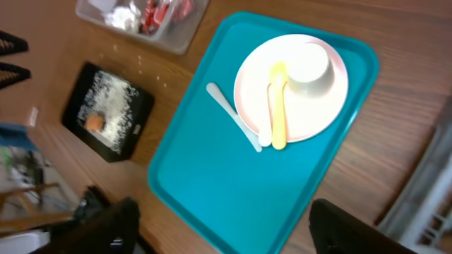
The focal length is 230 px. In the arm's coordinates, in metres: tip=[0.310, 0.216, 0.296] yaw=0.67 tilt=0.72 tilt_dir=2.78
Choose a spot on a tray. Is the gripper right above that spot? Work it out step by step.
Tray: at (239, 190)
Going straight down, the gripper lands at: (303, 177)
Offset right in the image ≈ -0.110 m
Offset up in the image ≈ -0.026 m
Image right, in the arm's axes = (cos(yaw), sin(yaw)) = (cos(0.67), sin(0.67)) = (0.784, 0.621)
Image up, in the arm's axes = (-sin(yaw), cos(yaw)) = (-0.621, 0.784)
Move = offset right · image right + offset up · image up = -0.110 · (0.784, 0.621) + (-0.026) · (-0.621, 0.784) = (-0.070, -0.089) m
Goal = tip + move = (0.310, 0.216) + (-0.070, -0.089) = (0.240, 0.127) m
Length of the move = √((-0.070)² + (-0.089)²) = 0.113 m
Lined up (within 0.02 m)? 0.113 ≥ 0.02, so no
